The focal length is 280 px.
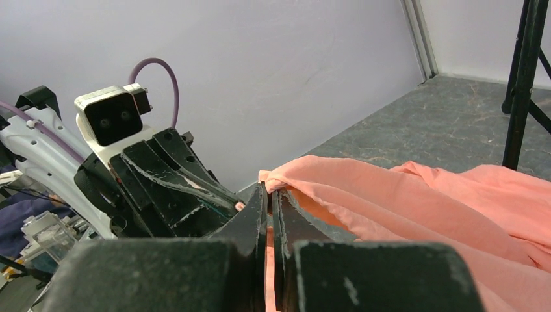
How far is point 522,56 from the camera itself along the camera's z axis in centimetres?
27.5

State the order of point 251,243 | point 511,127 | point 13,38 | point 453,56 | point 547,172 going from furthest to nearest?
point 453,56 → point 13,38 → point 547,172 → point 511,127 → point 251,243

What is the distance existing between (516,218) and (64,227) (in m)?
1.02

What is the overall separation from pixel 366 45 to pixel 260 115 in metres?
0.34

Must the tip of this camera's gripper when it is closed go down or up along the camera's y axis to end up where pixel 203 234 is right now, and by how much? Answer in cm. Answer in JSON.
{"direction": "down", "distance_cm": 4.5}

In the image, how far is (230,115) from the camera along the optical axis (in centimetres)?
74.8

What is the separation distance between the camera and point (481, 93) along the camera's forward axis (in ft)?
1.86

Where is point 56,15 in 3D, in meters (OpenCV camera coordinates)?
(-0.468, -0.303, 0.598)

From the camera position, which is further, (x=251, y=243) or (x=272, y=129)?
(x=272, y=129)

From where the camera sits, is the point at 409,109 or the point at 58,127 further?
the point at 409,109

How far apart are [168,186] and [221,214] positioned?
0.05 m

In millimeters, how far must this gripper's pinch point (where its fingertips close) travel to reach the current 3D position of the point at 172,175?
105

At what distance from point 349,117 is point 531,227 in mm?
569

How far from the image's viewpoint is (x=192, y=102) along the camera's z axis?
2.355ft

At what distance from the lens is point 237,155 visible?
0.79 meters

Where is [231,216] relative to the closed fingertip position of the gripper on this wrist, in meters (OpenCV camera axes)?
(-0.027, 0.023, 0.037)

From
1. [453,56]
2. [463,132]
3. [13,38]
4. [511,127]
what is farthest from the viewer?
[453,56]

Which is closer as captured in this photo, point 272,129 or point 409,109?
point 409,109

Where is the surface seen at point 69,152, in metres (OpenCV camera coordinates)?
(-0.271, -0.006, 0.368)

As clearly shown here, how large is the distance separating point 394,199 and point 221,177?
26.42 inches

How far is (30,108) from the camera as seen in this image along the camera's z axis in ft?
1.19

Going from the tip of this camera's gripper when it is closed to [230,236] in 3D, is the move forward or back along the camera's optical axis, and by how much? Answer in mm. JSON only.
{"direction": "back", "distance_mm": 70}

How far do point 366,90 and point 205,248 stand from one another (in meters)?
0.82

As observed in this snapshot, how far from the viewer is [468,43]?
627 millimetres

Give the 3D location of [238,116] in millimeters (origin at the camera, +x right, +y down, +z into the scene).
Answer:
(-94, -108, 752)

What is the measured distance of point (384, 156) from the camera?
556 mm

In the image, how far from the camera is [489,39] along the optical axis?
575 mm
